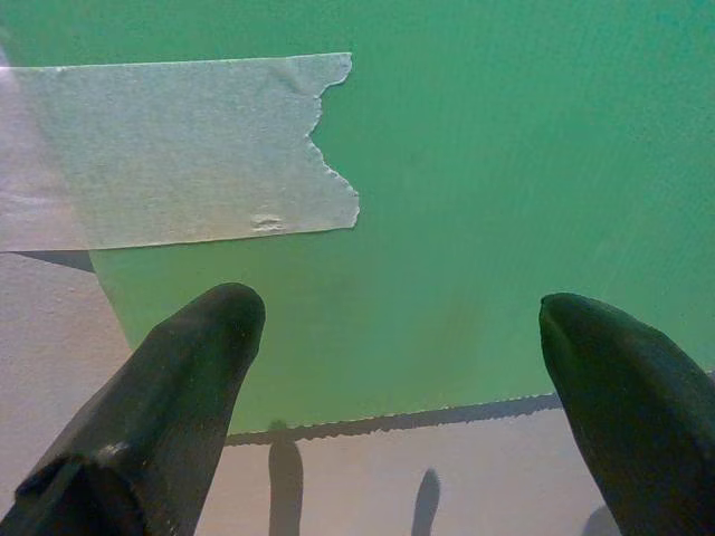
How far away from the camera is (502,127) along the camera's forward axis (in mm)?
134

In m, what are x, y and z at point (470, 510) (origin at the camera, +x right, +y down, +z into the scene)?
(0.071, 0.158, 0.293)

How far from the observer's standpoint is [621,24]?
4.81 inches

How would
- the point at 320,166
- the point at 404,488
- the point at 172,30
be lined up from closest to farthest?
1. the point at 172,30
2. the point at 320,166
3. the point at 404,488

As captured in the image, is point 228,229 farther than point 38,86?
Yes

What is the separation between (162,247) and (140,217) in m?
0.011

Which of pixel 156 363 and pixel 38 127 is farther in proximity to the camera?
pixel 38 127

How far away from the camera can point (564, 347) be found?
0.292 ft

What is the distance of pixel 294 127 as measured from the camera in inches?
4.81

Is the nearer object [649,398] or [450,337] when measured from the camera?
[649,398]

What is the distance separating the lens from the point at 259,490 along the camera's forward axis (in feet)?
0.768

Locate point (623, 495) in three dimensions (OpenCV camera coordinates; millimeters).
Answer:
(42, 36, 72)

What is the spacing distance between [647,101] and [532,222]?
49mm

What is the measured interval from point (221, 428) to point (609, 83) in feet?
0.448

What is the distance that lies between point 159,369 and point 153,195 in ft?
0.250

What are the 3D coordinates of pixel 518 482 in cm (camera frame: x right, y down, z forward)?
(9.9, 13.5, 28.4)

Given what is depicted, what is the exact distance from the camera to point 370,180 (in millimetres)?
136

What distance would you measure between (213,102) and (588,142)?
0.111 meters

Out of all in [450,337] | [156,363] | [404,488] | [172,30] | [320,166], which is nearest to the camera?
[156,363]

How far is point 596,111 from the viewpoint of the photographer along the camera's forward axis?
136 millimetres

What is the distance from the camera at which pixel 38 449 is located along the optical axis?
18.9 centimetres

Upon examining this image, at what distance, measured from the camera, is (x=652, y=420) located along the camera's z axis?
6.6 centimetres

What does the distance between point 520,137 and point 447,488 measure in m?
0.219
